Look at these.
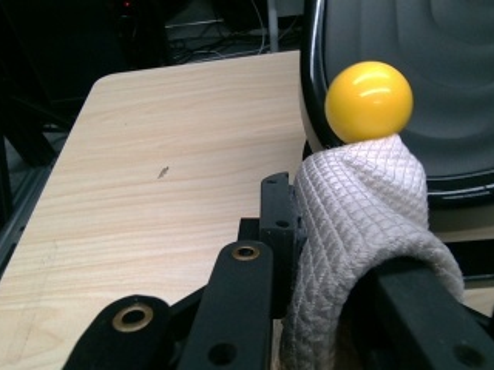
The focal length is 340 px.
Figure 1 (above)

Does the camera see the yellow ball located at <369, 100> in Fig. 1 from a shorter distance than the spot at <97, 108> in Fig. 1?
Yep
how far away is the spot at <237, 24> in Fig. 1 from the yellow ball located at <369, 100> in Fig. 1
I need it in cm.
208.0 centimeters
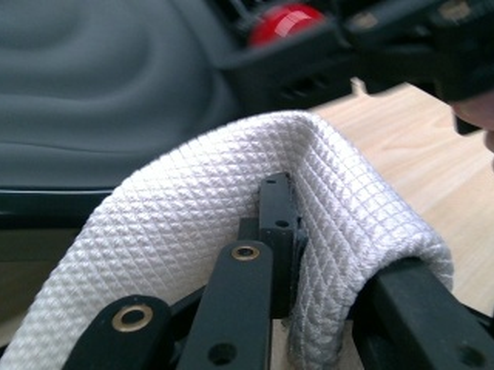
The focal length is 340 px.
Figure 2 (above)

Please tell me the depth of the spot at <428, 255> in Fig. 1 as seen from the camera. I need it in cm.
6.7 centimeters
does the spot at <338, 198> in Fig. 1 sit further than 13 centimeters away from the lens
Nope
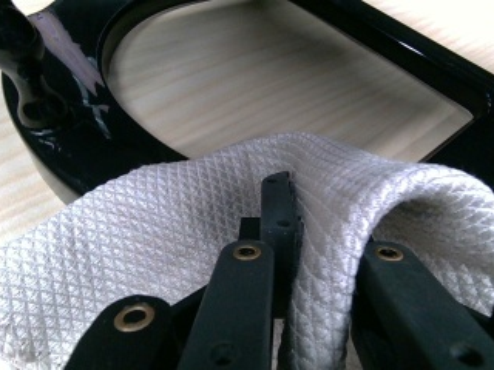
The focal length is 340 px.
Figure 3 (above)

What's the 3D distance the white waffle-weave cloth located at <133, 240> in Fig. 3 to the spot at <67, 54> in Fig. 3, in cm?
11.7 centimeters
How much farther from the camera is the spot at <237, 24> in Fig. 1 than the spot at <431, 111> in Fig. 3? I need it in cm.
179.0 centimeters
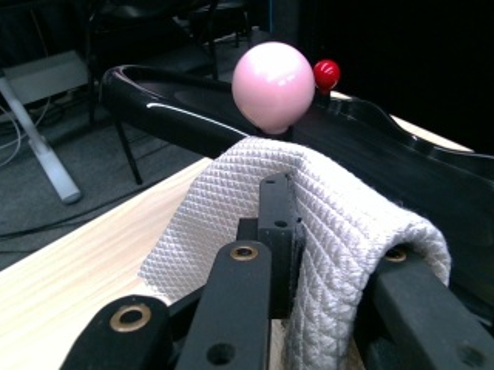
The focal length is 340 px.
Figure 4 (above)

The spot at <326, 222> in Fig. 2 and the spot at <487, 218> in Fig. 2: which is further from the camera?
The spot at <487, 218> in Fig. 2
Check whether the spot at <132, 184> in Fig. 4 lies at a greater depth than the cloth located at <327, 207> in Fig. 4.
Yep
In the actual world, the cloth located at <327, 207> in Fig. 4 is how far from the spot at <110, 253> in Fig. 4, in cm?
35.4 centimeters
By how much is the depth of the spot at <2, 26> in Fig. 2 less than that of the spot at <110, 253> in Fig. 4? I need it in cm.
25.4 centimeters
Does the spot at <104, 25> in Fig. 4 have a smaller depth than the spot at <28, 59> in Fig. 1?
Yep
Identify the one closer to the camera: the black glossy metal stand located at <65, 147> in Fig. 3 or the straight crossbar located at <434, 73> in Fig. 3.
The black glossy metal stand
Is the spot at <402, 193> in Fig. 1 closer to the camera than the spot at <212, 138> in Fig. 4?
Yep
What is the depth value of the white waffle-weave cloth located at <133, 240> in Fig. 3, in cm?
10.1 centimeters
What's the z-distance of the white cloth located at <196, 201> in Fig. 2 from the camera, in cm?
8.6 centimeters
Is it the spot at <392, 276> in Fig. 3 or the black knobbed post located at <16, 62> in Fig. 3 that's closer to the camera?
The spot at <392, 276> in Fig. 3
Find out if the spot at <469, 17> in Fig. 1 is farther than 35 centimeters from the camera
Nope
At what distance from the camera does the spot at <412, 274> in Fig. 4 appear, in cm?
6.4 centimeters
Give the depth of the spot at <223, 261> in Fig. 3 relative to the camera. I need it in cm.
7.0 centimeters
